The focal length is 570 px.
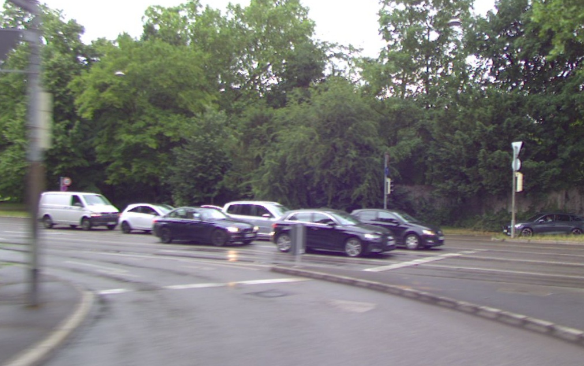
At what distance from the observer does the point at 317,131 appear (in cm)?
3490

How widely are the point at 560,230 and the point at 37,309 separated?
92.5 feet

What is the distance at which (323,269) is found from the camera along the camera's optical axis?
1300cm

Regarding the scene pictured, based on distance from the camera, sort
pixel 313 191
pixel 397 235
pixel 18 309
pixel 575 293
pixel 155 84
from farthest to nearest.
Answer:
pixel 155 84
pixel 313 191
pixel 397 235
pixel 575 293
pixel 18 309

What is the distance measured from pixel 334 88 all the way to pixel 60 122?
83.5 ft

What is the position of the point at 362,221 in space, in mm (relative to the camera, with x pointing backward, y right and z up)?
(-18924, 2338, -1220)

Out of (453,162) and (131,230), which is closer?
(131,230)

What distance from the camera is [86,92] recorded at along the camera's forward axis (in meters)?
44.5

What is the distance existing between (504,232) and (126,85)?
33.6 meters

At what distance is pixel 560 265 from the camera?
15401 millimetres

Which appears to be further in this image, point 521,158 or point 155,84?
point 155,84

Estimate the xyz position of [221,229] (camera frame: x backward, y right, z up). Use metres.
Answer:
(-21.10, -2.56, -1.66)

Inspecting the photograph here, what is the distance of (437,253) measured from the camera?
61.3ft

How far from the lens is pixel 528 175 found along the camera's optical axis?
32586mm

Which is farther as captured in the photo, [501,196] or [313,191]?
[313,191]

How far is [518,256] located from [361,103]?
19.4 metres

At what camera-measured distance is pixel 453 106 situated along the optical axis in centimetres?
3786

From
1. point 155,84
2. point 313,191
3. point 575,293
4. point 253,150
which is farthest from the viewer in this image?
point 155,84

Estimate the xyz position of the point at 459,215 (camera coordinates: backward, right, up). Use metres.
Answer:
(-38.66, 11.41, -2.11)

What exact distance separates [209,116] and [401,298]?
116ft

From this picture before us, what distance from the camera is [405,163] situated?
132 feet

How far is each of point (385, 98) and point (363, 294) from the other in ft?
92.2

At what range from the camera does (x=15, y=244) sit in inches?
878
